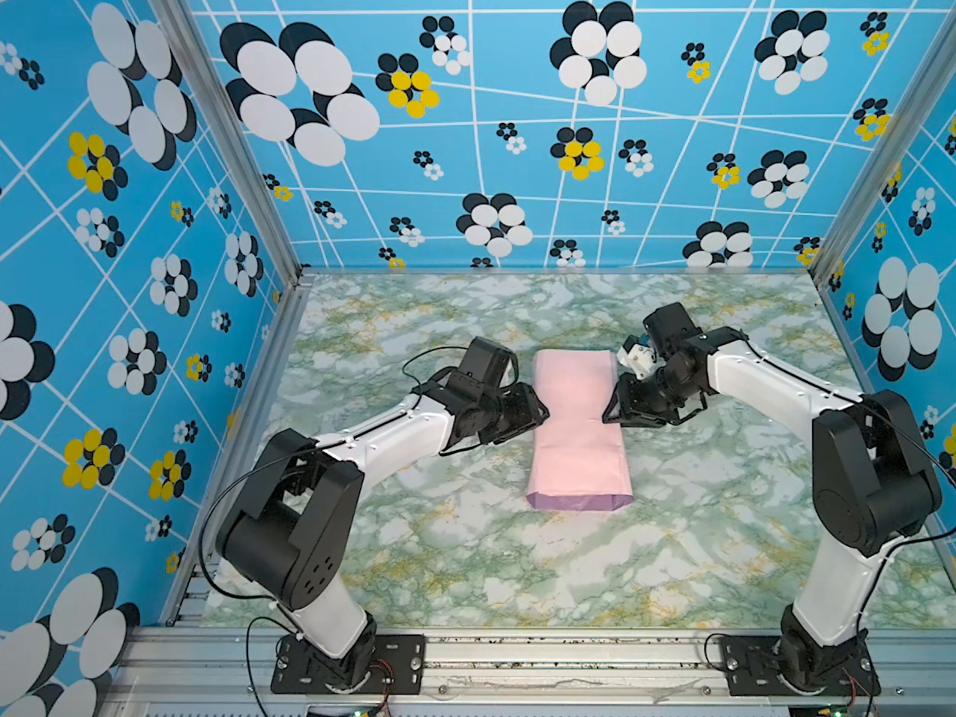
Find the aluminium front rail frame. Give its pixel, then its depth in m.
(485, 689), 0.740 m
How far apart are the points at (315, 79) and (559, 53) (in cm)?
41.3
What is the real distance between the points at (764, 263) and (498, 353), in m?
0.798
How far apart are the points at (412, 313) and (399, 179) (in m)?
0.273
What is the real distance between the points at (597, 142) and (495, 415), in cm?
56.8
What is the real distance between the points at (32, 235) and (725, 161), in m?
1.060
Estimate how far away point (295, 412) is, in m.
1.014
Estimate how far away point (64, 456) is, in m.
0.663
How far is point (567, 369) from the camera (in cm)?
98.3
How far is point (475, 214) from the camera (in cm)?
116.1
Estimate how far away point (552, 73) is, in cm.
93.4
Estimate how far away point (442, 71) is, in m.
0.934
